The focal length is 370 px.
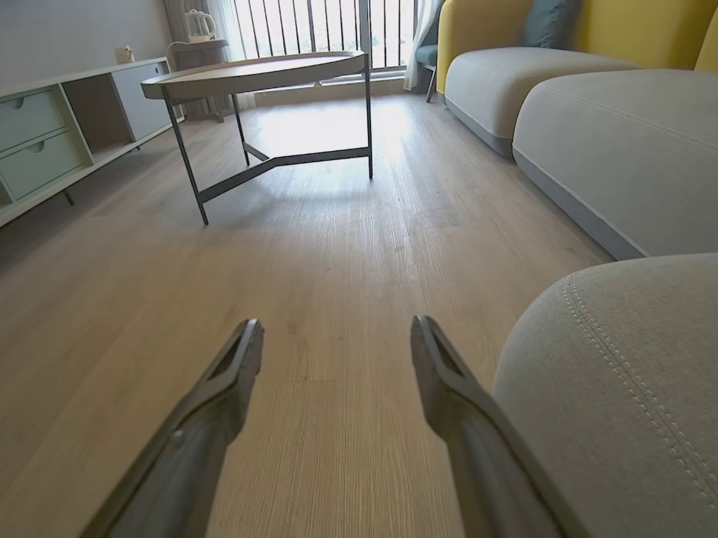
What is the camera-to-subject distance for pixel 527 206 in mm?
1201

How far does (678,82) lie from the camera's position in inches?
35.47

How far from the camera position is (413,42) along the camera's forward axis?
298.4 cm

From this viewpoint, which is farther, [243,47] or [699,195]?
[243,47]

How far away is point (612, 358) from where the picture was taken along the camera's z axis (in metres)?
0.273

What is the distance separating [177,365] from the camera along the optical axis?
0.745 meters

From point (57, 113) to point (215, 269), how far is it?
3.303 ft

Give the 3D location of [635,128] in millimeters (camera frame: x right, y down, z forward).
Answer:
(568, -290, 780)

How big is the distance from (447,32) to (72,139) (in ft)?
6.800

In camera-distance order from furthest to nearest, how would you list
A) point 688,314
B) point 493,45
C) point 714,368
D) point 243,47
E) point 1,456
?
1. point 243,47
2. point 493,45
3. point 1,456
4. point 688,314
5. point 714,368

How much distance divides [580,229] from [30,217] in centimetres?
213.2

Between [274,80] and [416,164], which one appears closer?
[274,80]

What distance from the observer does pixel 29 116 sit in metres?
1.199

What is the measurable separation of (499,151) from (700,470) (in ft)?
4.962

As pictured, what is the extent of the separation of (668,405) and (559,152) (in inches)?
39.16

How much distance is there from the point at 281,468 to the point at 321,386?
15.9cm

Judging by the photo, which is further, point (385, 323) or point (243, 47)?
point (243, 47)

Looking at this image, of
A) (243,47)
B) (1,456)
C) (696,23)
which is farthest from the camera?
(243,47)

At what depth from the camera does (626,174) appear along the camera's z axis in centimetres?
80.2

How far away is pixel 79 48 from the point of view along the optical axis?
5.961ft

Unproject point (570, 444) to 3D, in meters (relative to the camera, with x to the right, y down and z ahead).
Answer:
(0.153, 0.128, 0.276)

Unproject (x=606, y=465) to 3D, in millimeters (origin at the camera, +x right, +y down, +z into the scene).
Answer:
(158, 126, 242)

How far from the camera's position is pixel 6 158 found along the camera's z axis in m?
1.118
